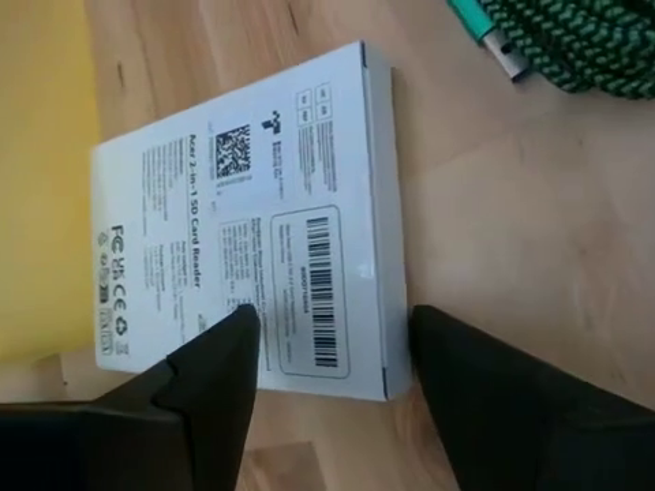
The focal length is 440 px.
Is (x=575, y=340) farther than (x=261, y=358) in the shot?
No

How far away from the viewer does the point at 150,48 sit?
13.4 cm

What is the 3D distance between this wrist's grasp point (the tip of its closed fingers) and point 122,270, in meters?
0.069

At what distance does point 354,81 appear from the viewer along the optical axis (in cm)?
9.2

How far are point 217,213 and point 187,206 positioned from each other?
1.1 cm

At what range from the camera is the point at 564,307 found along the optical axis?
81 mm

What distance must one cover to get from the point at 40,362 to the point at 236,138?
0.131 metres

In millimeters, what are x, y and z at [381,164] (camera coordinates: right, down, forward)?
(11, -17, 91)

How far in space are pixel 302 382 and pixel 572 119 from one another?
0.240 ft

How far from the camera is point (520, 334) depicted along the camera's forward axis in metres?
0.085

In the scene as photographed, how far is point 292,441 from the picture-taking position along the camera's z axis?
110mm

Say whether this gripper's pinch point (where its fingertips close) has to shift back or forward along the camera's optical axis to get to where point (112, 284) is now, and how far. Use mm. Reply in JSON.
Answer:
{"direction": "forward", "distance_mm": 22}

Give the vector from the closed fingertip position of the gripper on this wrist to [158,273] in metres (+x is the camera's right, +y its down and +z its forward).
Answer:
(-0.050, -0.012, 0.011)

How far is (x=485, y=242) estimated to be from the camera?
8.7 centimetres

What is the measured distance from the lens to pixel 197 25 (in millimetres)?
124

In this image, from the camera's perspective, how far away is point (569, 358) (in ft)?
0.265

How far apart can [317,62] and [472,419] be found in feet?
0.256

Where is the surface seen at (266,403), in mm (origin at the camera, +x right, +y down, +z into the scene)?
(-16, 41, 114)

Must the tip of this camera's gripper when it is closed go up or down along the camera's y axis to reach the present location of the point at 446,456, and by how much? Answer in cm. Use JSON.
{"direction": "down", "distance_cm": 2.3}

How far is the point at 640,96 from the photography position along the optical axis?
0.075 metres

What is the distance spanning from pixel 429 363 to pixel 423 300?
13 mm

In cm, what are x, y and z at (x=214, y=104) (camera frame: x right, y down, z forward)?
(-2.9, -3.6, 11.2)

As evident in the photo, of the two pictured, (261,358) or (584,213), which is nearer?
(584,213)

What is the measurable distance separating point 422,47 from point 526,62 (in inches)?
0.81

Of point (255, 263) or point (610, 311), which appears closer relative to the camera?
point (610, 311)
